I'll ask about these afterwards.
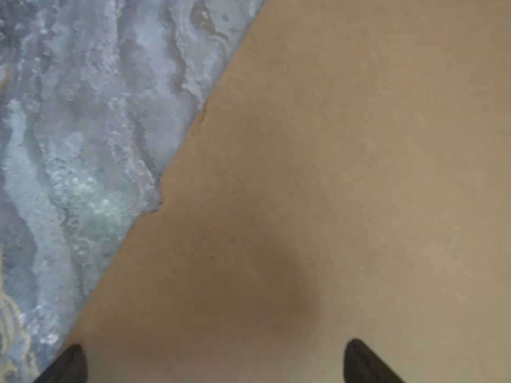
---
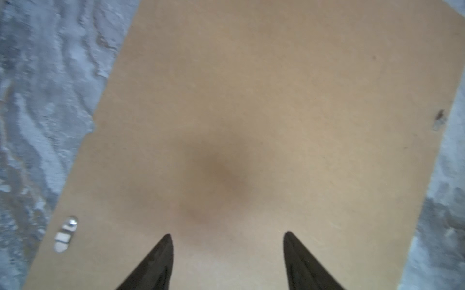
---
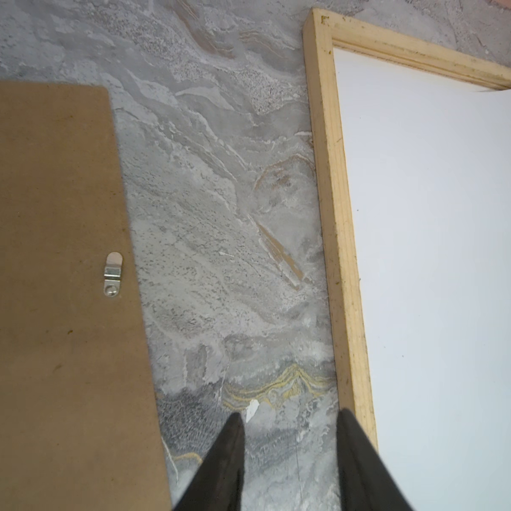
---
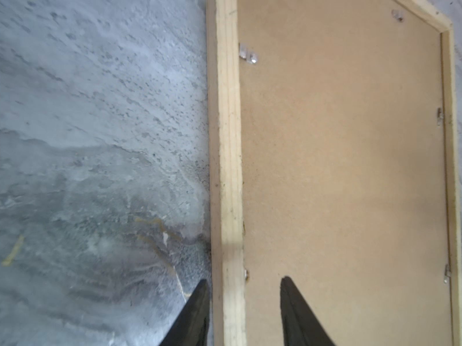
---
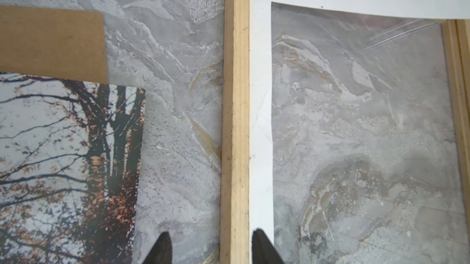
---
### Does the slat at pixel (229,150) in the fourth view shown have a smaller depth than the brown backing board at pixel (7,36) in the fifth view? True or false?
True

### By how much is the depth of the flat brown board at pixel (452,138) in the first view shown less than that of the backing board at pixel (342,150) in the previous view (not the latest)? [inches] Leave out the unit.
2.1

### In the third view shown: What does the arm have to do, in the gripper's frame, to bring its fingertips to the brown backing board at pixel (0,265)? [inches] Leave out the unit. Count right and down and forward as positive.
[-5.7, -0.9, 2.7]

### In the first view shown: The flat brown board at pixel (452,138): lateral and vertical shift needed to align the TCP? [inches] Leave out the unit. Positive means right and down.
[3.6, -1.9]

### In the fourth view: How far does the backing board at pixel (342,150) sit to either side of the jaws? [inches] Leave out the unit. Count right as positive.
3.5

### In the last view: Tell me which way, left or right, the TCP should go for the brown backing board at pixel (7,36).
left

